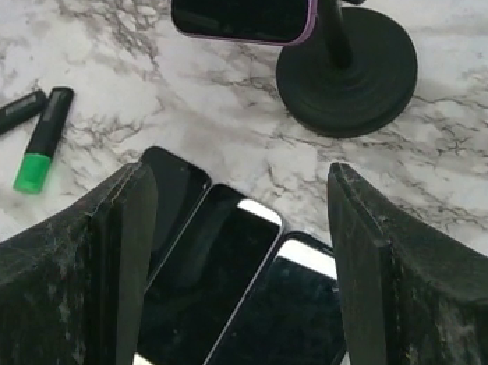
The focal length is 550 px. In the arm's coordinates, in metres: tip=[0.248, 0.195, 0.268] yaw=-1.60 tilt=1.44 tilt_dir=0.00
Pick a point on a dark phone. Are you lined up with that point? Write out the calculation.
Dark phone: at (181, 184)
Going straight down, the gripper lands at: (362, 335)
Gap right in the picture ~ -0.129 m
Gap up in the picture ~ 0.119 m
Picture right, in the arm's axes = (cos(yaw), sin(yaw)) = (cos(-1.60), sin(-1.60)) = (-0.029, -1.000)
Picture up, in the arm's axes = (-sin(yaw), cos(yaw)) = (1.000, -0.029)
Move = gap right * picture right + gap up * picture up = -0.129 * (-0.029, -1.000) + 0.119 * (1.000, -0.029) = (0.123, 0.126) m
New position = tip + move = (0.248, 0.195) + (0.123, 0.126) = (0.371, 0.321) m
Length of the move = sqrt(0.123**2 + 0.126**2) = 0.176 m
Lined up (within 0.02 m)? 0.176 >= 0.02, so no
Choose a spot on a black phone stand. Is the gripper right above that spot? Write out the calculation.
Black phone stand: at (346, 81)
Going straight down, the gripper lands at: (362, 335)
Gap right in the picture ~ 0.011 m (measured in the arm's xy plane; from this camera angle, the point appears left of the landing spot)
Gap up in the picture ~ 0.183 m
Picture right, in the arm's axes = (cos(yaw), sin(yaw)) = (cos(-1.60), sin(-1.60)) = (-0.029, -1.000)
Picture up, in the arm's axes = (-sin(yaw), cos(yaw)) = (1.000, -0.029)
Move = gap right * picture right + gap up * picture up = 0.011 * (-0.029, -1.000) + 0.183 * (1.000, -0.029) = (0.183, -0.016) m
New position = tip + move = (0.248, 0.195) + (0.183, -0.016) = (0.431, 0.179) m
Length of the move = sqrt(0.183**2 + (-0.016)**2) = 0.184 m
Lined up (within 0.02 m)? 0.184 >= 0.02, so no
